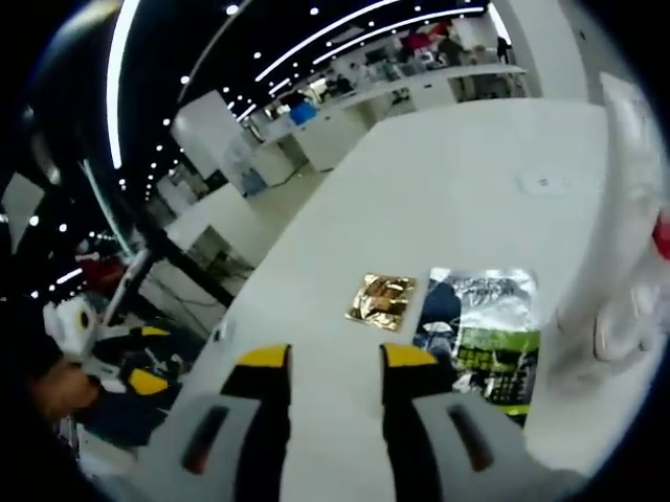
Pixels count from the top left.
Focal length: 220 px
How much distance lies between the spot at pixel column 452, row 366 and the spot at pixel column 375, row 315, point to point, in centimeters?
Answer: 9.9 cm
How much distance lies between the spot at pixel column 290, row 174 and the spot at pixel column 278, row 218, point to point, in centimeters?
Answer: 137.6 cm
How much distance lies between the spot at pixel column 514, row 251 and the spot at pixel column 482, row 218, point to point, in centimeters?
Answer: 6.7 cm
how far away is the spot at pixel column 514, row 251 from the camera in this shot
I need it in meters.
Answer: 0.176 m
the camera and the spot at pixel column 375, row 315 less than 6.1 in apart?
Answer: No
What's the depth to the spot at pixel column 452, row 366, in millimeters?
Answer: 139 mm
